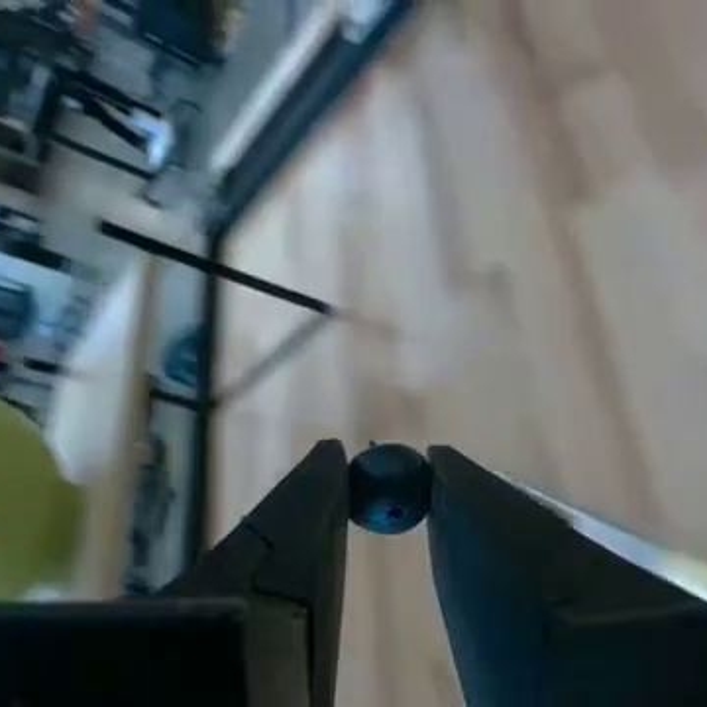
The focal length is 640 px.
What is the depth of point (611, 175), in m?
0.303
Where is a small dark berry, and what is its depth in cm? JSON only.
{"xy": [385, 493], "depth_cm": 10.1}
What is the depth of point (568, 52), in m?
0.351
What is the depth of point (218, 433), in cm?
60.5
